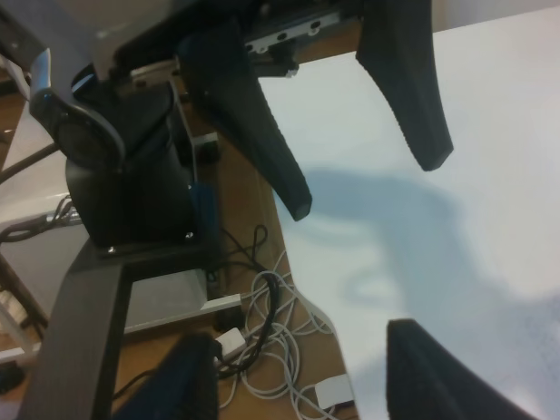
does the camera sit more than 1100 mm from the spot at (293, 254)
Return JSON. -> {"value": false}
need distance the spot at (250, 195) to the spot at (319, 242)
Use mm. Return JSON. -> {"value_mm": 1374}
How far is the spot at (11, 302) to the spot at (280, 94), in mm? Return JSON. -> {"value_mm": 1026}
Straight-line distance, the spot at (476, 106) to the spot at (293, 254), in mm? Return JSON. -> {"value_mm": 304}
